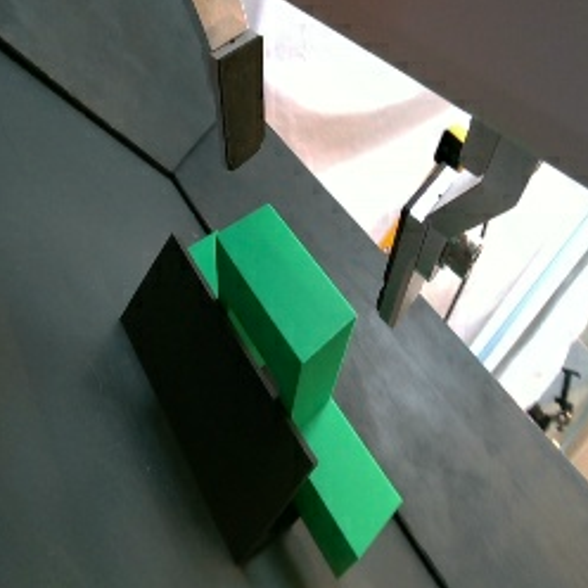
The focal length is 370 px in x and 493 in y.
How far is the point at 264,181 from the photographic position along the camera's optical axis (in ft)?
1.830

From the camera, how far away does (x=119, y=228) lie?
288 mm

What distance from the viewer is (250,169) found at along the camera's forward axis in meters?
0.566

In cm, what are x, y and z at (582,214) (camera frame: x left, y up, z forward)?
(-39.4, 8.2, 50.9)

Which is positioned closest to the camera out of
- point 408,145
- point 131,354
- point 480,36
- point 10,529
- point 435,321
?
point 480,36

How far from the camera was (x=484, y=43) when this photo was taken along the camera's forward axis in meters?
0.061

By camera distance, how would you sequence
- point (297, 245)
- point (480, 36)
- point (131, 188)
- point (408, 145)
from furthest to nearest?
point (408, 145), point (131, 188), point (297, 245), point (480, 36)

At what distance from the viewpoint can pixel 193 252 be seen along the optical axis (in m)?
0.231

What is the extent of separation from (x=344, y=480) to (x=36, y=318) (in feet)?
0.489

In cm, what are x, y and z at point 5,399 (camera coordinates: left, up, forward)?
(9.9, -2.7, 12.4)

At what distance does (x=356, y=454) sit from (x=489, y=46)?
0.493 ft

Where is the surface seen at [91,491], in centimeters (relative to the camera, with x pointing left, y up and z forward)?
(7.1, -5.2, 12.7)

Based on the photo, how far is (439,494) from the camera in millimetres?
366

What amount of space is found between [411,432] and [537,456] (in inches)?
5.66

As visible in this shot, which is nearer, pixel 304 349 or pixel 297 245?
pixel 304 349

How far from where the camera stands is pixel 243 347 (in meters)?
0.174

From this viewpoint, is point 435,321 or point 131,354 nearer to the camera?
point 131,354

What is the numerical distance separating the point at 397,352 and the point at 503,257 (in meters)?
0.230

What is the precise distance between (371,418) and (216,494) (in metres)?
0.257

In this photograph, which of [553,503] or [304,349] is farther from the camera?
[553,503]

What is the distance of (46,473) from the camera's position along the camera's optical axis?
11.9cm

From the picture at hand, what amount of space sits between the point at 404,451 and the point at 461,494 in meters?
0.061

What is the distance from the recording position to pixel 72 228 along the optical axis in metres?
0.231
